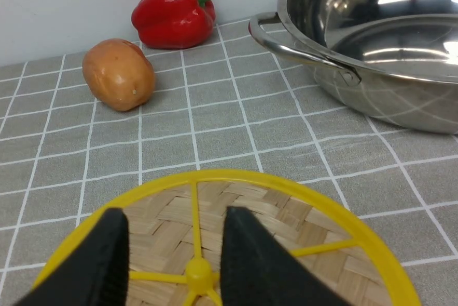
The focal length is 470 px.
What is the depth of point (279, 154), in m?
0.341
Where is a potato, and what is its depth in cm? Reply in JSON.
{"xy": [118, 71], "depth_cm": 39.4}
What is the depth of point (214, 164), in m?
0.345
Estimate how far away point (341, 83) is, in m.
0.338
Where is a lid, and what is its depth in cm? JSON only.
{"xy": [272, 212], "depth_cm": 28.6}
